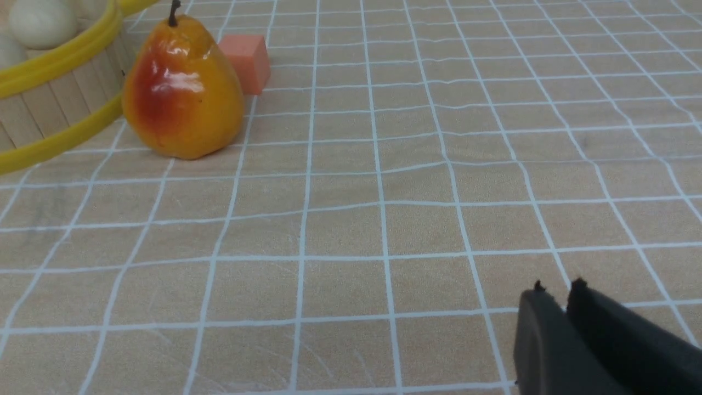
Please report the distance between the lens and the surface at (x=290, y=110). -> About 403 millimeters.
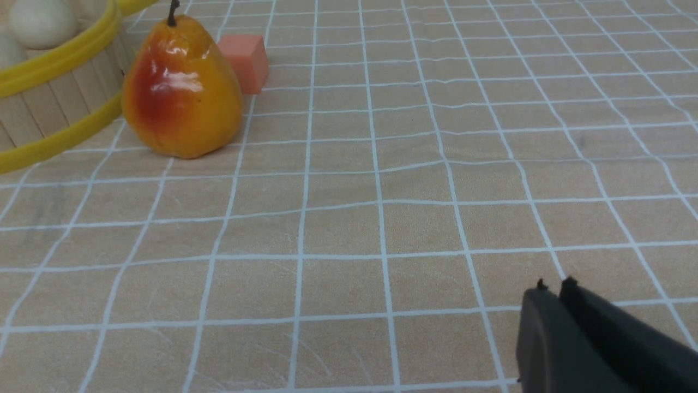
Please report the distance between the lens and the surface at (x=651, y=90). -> About 408 millimeters.
